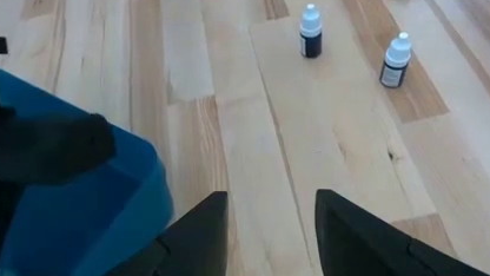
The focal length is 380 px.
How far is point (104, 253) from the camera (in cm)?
21.4
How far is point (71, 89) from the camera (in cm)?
37.6
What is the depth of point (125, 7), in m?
0.435
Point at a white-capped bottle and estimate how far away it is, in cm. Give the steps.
Pixel: (397, 57)
Edge pixels: (387, 87), (405, 33)
Size in pixels = sqrt((405 - 387)^2 + (87 - 33)^2) = 57 px
Physical size ≈ 4.6 cm
Distance = focal length * physical size / size in pixels = 380 * 4.6 / 57 = 30.7 cm
